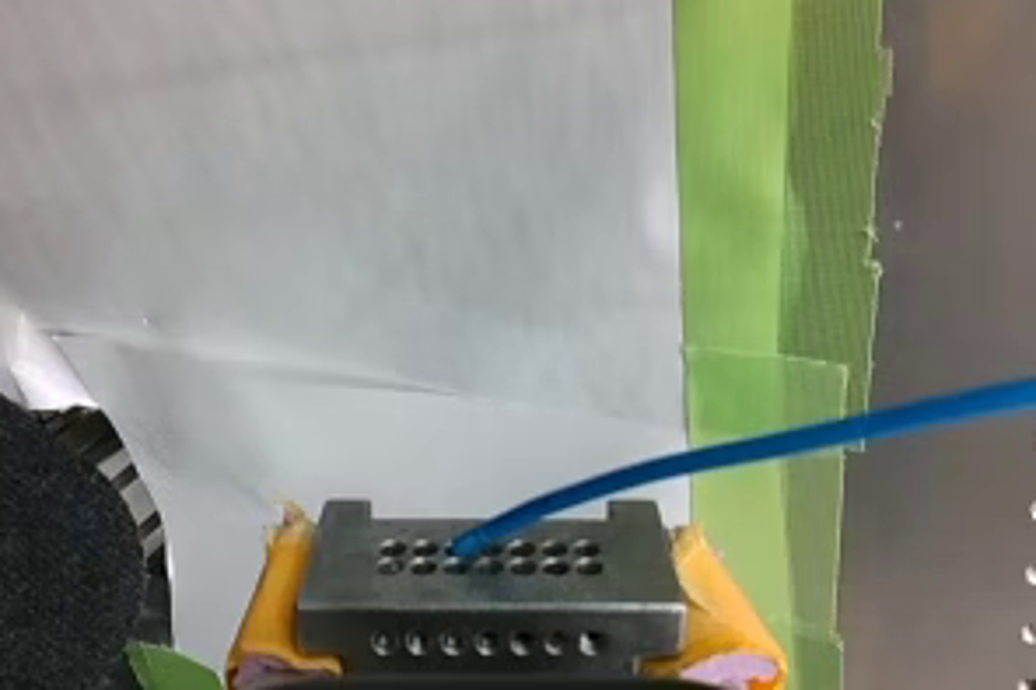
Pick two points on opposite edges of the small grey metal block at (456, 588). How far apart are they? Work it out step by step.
Real size ≈ 3.8 cm
Edge pixels: (306, 588), (677, 588)
Apparent size = 677 - 306 = 371 px
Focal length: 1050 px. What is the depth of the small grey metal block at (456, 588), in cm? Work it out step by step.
Distance from the camera = focal length × real size / apparent size = 1050 × 3.8 / 371 = 10.8 cm
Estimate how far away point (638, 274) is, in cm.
25.9
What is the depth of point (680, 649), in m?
0.106
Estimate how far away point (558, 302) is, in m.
0.278
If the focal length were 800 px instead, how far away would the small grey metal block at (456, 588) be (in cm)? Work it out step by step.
Distance from the camera = focal length × real size / apparent size = 800 × 3.8 / 371 = 8.2 cm
